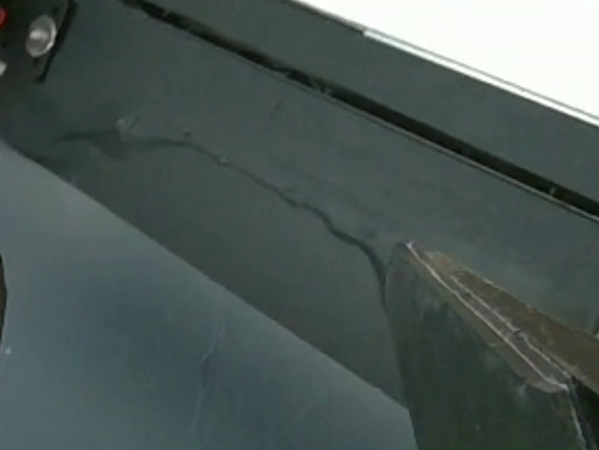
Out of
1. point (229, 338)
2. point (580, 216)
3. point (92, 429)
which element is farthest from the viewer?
point (92, 429)

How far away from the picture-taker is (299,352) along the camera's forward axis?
500mm

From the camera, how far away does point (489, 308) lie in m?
0.113

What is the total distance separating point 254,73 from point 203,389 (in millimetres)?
199

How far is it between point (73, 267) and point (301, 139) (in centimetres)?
19.9

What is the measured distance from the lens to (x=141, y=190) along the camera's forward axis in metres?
0.560

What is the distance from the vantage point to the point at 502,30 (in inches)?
17.70

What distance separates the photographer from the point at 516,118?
1.480ft

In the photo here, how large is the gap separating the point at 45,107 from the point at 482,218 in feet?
1.093

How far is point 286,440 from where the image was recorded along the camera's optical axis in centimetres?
50.1

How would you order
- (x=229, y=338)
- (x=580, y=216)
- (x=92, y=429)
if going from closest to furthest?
1. (x=580, y=216)
2. (x=229, y=338)
3. (x=92, y=429)

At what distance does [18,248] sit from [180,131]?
0.553 feet

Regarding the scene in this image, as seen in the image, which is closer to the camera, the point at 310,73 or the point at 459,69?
the point at 459,69

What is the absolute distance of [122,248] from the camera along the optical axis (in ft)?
1.859

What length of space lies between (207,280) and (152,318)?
5.1cm

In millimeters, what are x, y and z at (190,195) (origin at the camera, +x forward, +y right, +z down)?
(542, -71, -20)

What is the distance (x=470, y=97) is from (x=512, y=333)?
0.375m

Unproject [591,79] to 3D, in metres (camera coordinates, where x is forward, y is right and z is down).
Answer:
(0.428, 0.143, -0.072)

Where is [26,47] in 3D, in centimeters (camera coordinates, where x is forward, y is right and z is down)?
(61.3, -20.8, -13.5)

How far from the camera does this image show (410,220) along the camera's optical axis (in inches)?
18.58

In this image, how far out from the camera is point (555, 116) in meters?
0.441

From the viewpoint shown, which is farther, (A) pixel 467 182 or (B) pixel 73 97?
(B) pixel 73 97

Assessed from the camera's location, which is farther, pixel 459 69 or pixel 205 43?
pixel 205 43
